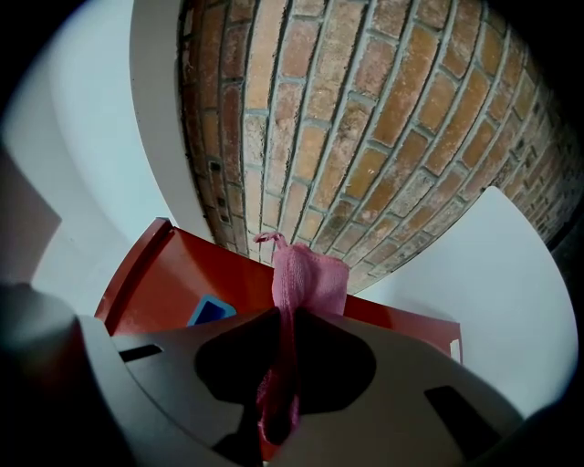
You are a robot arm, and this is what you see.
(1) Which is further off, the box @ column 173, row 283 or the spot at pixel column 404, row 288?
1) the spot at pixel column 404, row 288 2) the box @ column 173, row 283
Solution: 1)
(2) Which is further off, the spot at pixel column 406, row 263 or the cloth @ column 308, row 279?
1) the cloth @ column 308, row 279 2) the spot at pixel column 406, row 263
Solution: 2)
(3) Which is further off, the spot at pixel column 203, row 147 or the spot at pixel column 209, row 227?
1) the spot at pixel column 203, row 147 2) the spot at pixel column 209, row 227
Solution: 2)
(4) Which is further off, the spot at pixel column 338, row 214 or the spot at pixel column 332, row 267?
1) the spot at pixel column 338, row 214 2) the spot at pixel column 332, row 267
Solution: 1)
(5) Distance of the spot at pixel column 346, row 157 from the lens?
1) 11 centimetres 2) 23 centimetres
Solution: 2)
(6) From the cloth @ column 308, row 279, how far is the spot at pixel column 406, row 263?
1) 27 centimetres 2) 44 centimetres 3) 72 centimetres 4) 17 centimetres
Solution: 2)
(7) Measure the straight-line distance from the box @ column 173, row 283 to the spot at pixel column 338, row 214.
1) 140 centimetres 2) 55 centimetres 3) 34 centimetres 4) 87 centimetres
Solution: 3)
